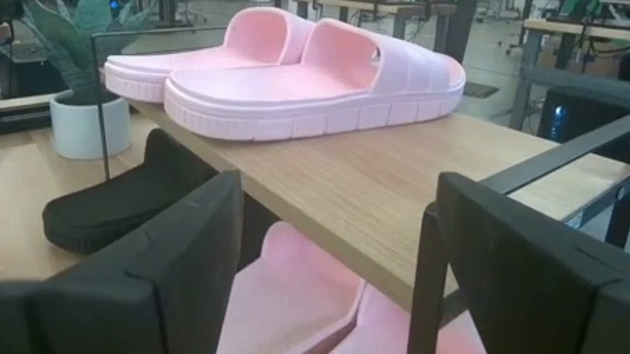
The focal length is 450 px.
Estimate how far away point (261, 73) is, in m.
0.322
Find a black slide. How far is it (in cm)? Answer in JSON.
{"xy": [94, 215], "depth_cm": 41.6}
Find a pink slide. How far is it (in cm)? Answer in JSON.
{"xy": [267, 31], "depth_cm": 39.2}
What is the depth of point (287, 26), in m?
0.370
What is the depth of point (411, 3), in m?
2.872
